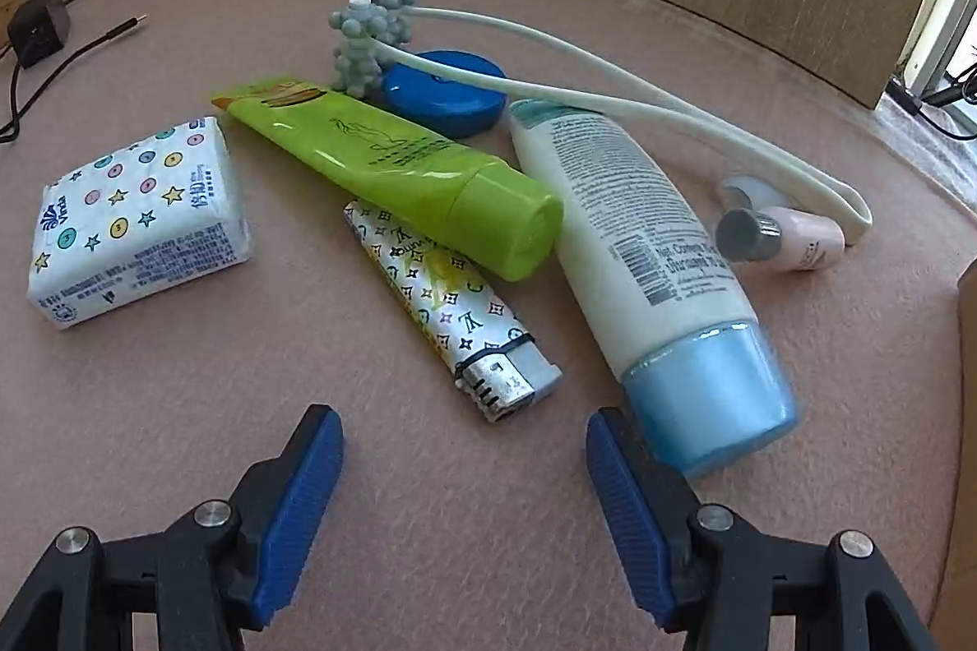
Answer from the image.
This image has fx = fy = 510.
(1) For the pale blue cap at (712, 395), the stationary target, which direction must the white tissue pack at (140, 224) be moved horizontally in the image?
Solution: Right.
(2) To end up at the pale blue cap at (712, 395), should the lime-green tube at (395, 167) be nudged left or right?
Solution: Right.
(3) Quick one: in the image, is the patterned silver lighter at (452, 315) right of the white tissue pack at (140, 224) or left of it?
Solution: Right.
